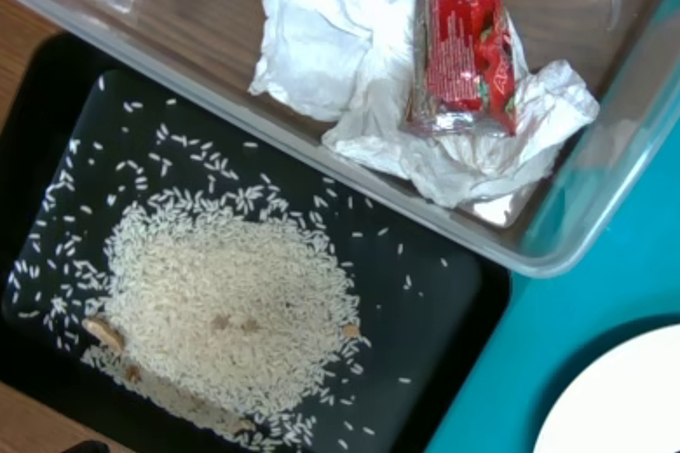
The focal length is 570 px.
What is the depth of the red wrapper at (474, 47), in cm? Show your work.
Actual size ≈ 4.6 cm
Edges: (415, 47), (511, 47)
Size in the image = 511 - 415 = 96 px
Depth = focal length · actual size / size in the image = 570 · 4.6 / 96 = 27.3 cm
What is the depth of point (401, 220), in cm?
31.9
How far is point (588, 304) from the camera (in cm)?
32.1
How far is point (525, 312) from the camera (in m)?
0.323
